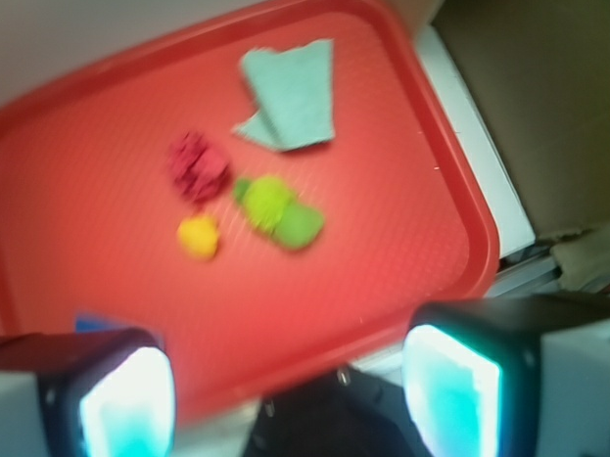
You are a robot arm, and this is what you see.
pixel (x=318, y=105) camera depth: 31cm
pixel (x=373, y=406) or the blue cloth near (x=290, y=97) farther away: the blue cloth near (x=290, y=97)
pixel (x=101, y=309) ↔ the blue cloth near (x=290, y=97) distance: 26cm
